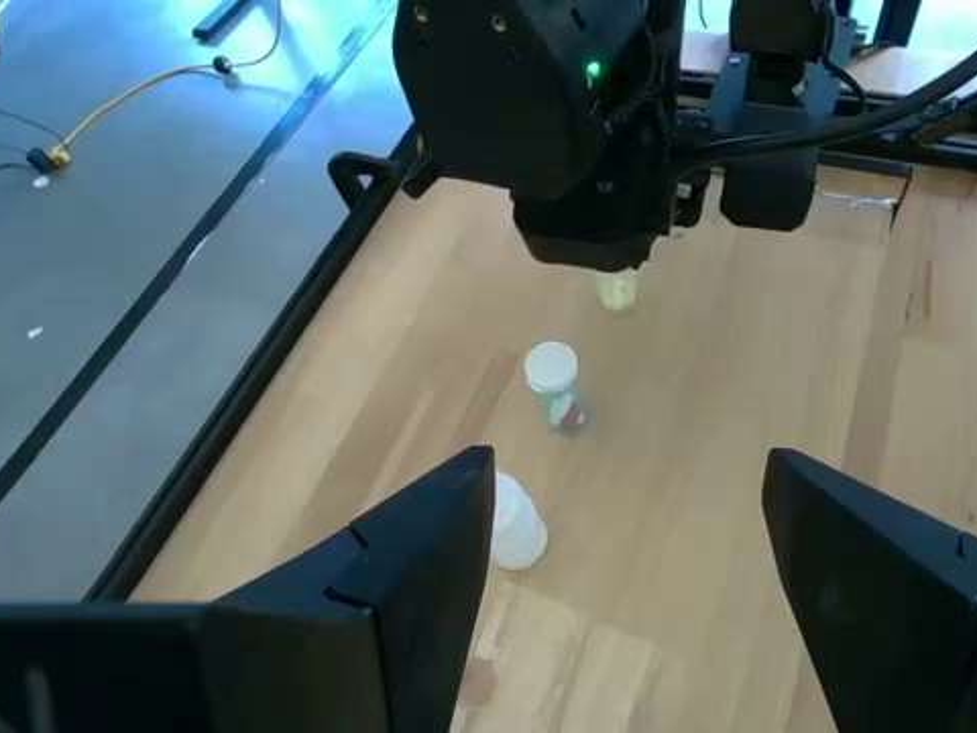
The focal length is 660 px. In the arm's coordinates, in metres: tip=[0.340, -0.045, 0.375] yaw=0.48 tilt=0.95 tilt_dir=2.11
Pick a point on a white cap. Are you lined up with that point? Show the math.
White cap: pixel (552, 357)
Spot straight below the gripper: (639, 702)
Offset right in the image ≈ -0.035 m
Offset up in the image ≈ 0.150 m
Image right, in the arm's axes = (cos(yaw), sin(yaw)) = (cos(0.48), sin(0.48)) = (0.887, 0.462)
Image up, in the arm's axes = (-sin(yaw), cos(yaw)) = (-0.462, 0.887)
Move = offset right × image right + offset up × image up = -0.035 × (0.887, 0.462) + 0.150 × (-0.462, 0.887) = (-0.100, 0.117) m
Goal = tip + move = (0.340, -0.045) + (-0.100, 0.117) = (0.240, 0.072) m
Distance to move = √((-0.100)² + 0.117²) = 0.154 m
Lined up (within 0.02 m)? 0.154 ≥ 0.02, so no
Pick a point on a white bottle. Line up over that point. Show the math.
White bottle: pixel (520, 538)
Spot straight below the gripper: (639, 702)
Offset right in the image ≈ -0.053 m
Offset up in the image ≈ 0.067 m
Image right, in the arm's axes = (cos(yaw), sin(yaw)) = (cos(0.48), sin(0.48)) = (0.887, 0.462)
Image up, in the arm's axes = (-sin(yaw), cos(yaw)) = (-0.462, 0.887)
Move = offset right × image right + offset up × image up = -0.053 × (0.887, 0.462) + 0.067 × (-0.462, 0.887) = (-0.078, 0.035) m
Goal = tip + move = (0.340, -0.045) + (-0.078, 0.035) = (0.262, -0.010) m
Distance to move = √((-0.078)² + 0.035²) = 0.085 m
Lined up before moving (within 0.02 m)? 0.085 ≥ 0.02, so no
